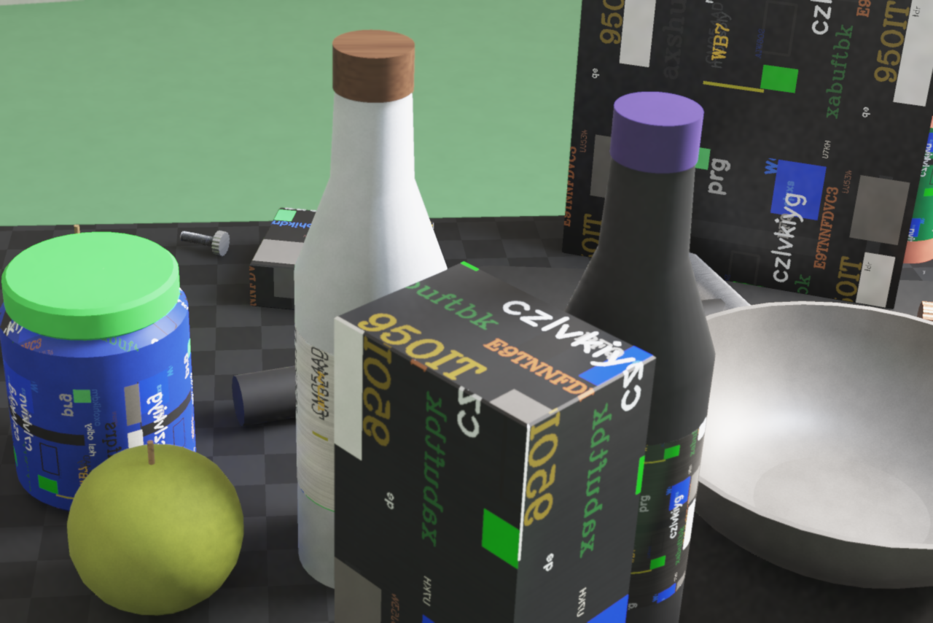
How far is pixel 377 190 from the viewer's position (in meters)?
0.580

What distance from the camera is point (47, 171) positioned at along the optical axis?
9.884 ft

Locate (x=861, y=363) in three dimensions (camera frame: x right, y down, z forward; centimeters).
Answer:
(19.6, 2.6, 77.4)

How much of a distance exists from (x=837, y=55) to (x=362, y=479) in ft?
1.386

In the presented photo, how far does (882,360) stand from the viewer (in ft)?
2.531

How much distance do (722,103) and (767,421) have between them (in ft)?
0.642

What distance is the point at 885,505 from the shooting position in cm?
71.8

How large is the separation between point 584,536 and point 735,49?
0.410 m

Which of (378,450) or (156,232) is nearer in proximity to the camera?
(378,450)

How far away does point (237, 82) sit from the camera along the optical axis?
345.6 centimetres

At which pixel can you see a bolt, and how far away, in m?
[214, 241], 0.906 m

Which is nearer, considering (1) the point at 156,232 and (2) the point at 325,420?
(2) the point at 325,420

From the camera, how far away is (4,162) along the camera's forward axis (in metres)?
3.040

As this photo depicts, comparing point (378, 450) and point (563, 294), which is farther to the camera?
point (563, 294)

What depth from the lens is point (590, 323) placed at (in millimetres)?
547

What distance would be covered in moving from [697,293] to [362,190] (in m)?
0.129

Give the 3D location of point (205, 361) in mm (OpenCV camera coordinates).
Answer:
(-136, 26, 812)

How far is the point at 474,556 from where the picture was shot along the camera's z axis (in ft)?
1.658
